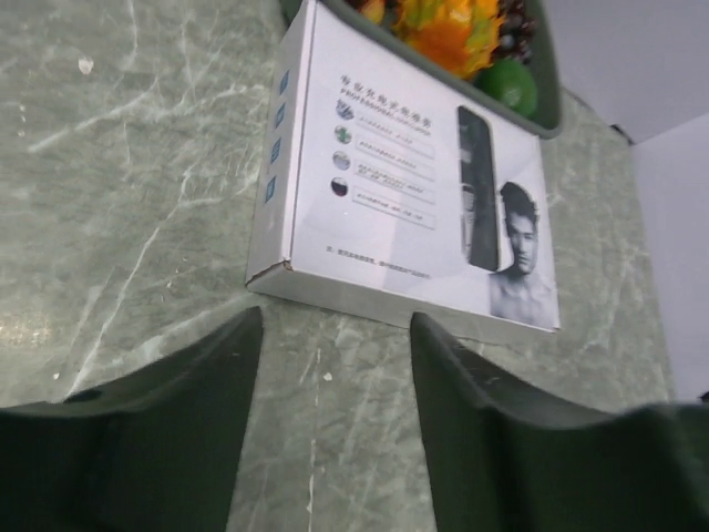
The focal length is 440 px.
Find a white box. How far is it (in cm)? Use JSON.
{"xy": [370, 232], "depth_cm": 28.7}
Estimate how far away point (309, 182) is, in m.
0.269
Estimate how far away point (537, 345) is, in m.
0.464
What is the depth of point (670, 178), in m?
0.728
